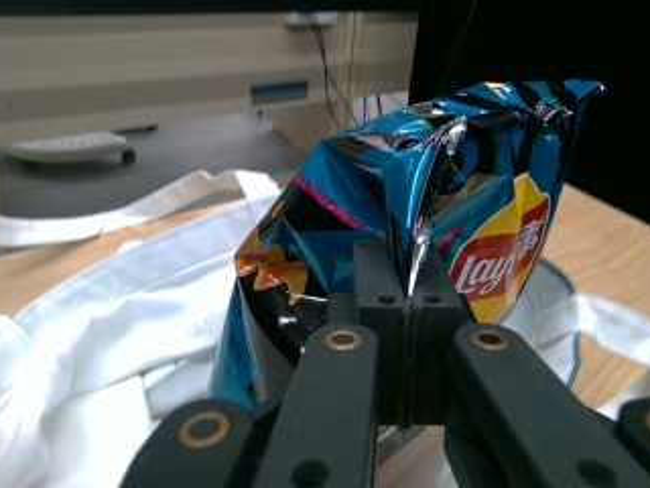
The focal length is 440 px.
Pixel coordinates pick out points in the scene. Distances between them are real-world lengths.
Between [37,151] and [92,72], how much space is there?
22.76 inches

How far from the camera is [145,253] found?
0.286 meters

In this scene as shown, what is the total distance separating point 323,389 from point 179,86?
1376 millimetres

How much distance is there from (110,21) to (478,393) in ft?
4.321

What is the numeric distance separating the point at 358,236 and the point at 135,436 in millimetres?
191

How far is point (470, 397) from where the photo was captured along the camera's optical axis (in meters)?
0.065

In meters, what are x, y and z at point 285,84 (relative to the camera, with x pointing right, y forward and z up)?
(-0.127, 1.441, 0.519)

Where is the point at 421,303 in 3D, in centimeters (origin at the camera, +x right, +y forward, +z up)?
(1.8, 8.3, -1.1)

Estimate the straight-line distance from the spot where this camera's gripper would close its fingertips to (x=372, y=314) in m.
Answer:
0.032

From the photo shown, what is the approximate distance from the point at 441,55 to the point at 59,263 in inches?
49.70

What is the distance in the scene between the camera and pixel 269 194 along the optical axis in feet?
1.025

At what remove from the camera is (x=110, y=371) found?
10.33 inches

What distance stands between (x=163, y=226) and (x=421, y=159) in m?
0.364

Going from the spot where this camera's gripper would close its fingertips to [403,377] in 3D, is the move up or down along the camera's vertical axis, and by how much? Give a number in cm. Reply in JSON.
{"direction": "down", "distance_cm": 1.9}

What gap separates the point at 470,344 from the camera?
2.77 inches

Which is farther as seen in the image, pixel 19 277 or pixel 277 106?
pixel 277 106

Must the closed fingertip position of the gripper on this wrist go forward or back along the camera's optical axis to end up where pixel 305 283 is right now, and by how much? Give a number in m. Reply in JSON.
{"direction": "forward", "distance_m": 0.025}

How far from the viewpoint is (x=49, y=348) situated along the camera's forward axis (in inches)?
9.20

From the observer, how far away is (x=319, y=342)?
2.82 inches

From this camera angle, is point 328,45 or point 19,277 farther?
point 328,45

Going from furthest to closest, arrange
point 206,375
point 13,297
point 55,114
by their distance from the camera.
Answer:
point 55,114, point 13,297, point 206,375

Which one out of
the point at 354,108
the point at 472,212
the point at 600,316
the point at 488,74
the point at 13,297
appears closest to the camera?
the point at 472,212

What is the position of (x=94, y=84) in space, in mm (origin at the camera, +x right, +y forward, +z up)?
(-601, 1176, 417)

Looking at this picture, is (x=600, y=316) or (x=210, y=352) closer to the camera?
(x=600, y=316)

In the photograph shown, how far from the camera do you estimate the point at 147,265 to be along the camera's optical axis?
28.8 cm

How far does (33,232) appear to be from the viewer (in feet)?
1.207

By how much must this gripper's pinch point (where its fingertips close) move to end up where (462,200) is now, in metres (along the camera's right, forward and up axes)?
(0.024, 0.010, 0.020)
